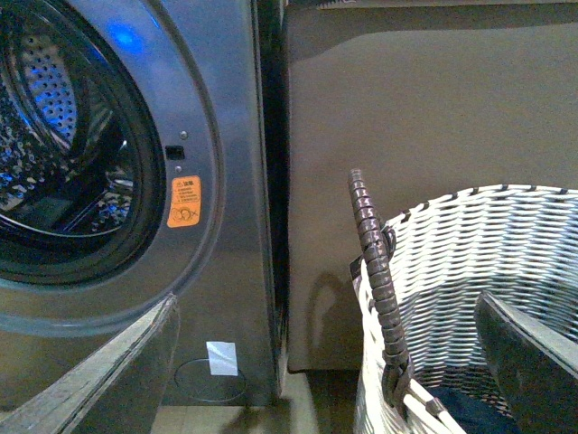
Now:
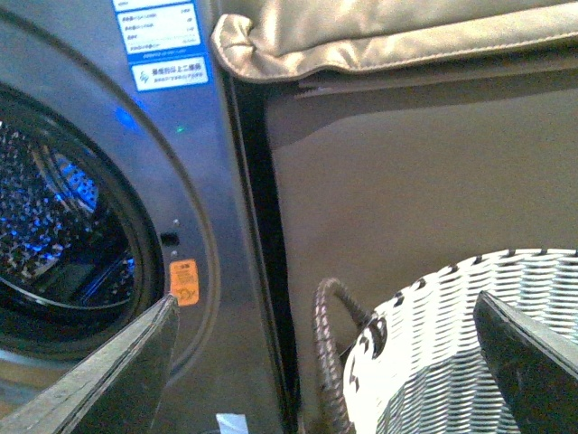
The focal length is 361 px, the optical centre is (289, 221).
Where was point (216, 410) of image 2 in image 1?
[206, 338]
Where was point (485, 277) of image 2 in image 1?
[478, 209]
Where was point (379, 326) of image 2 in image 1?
[389, 236]
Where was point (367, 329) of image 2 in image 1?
[380, 234]
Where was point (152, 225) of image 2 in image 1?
[157, 138]
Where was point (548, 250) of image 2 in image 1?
[537, 187]
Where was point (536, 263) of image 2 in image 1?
[525, 199]
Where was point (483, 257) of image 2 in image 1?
[479, 189]
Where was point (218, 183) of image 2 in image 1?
[232, 92]
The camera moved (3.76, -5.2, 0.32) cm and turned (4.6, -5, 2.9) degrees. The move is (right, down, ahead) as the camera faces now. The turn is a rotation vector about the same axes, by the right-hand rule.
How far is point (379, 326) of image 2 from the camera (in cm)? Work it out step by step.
Match in image 1: (389, 236)
Lens distortion: small
With the camera's turn undone = (389, 236) rotated by (-4.6, 5, -2.9) degrees = (426, 260)
Parallax in y = 260 - 326 = -66 px
Pixels from centre = 260 - 221 = 39 px
Depth = (focal length * move down - pixels from centre * move ahead) / parallax = (361 * (-5.2) - 39 * 0.32) / (-66) = (-1877.2 - 12.48) / (-66) = -1889.68 / (-66) = 28.6 cm
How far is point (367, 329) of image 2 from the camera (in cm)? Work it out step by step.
Match in image 1: (380, 234)
Lens distortion: small
With the camera's turn undone = (380, 234) rotated by (-4.6, 5, -2.9) degrees = (416, 258)
Parallax in y = 258 - 329 = -71 px
Pixels from centre = 258 - 221 = 37 px
Depth = (focal length * move down - pixels from centre * move ahead) / parallax = (361 * (-5.2) - 37 * 0.32) / (-71) = (-1877.2 - 11.84) / (-71) = -1889.04 / (-71) = 26.6 cm
